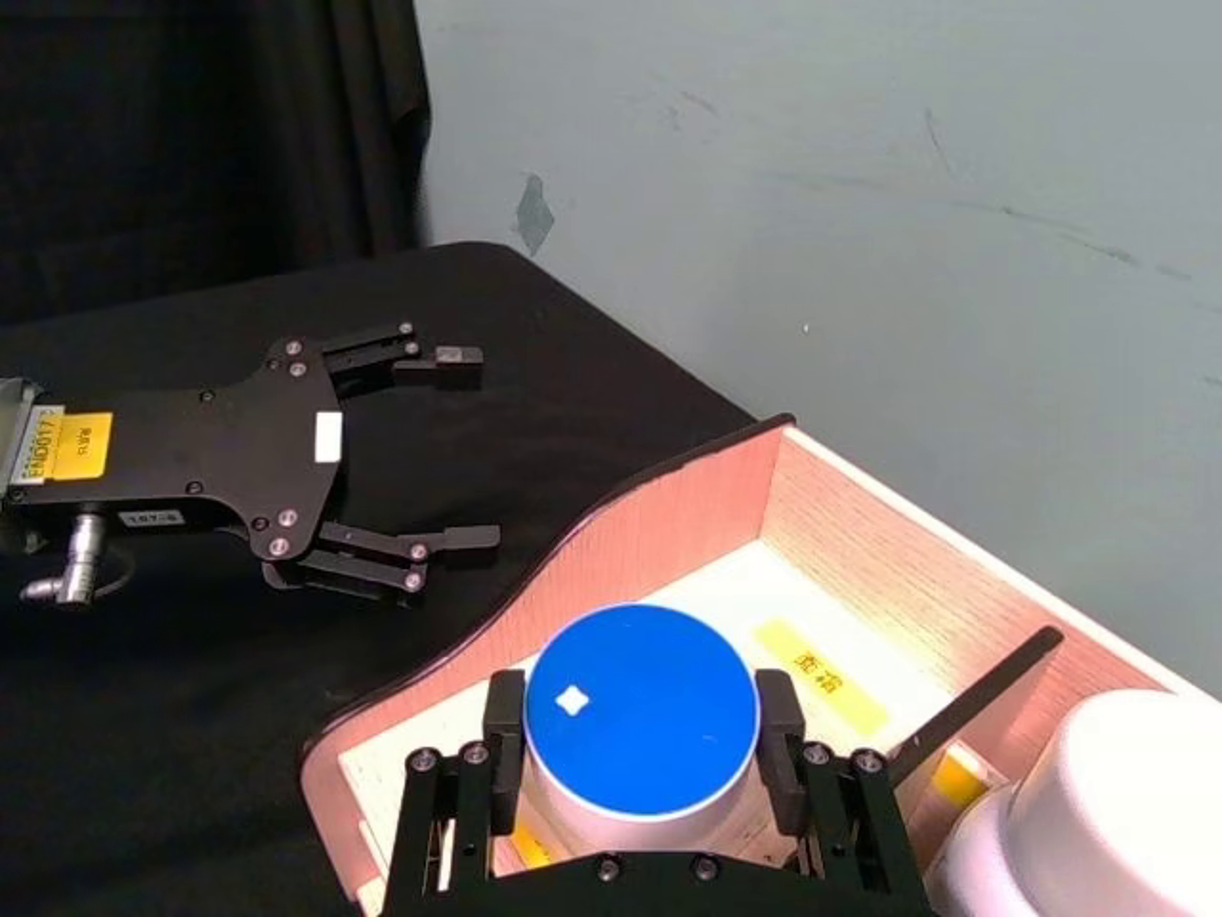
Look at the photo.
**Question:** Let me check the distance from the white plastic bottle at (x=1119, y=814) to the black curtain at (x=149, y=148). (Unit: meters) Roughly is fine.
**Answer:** 0.88

